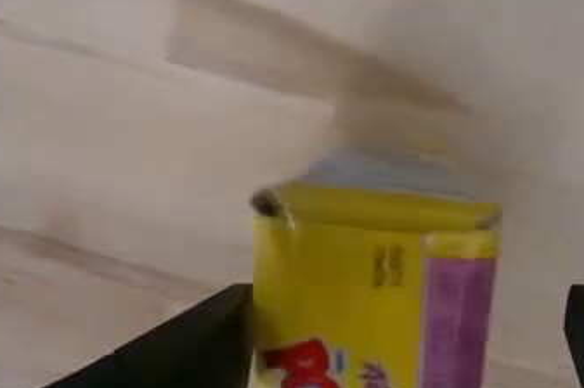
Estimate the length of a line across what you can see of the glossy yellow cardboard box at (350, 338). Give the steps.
Real span ≈ 3.9 cm
Opposite edges: (253, 338), (486, 338)
Apparent span = 486 - 253 = 233 px
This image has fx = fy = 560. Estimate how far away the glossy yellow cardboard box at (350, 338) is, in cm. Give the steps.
Depth = focal length × real span / apparent span = 560 × 3.9 / 233 = 9.4 cm
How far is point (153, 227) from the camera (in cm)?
23.2
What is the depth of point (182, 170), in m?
0.23
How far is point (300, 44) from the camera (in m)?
0.21
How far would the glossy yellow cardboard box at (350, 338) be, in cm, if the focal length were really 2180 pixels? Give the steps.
Depth = focal length × real span / apparent span = 2180 × 3.9 / 233 = 36.5 cm
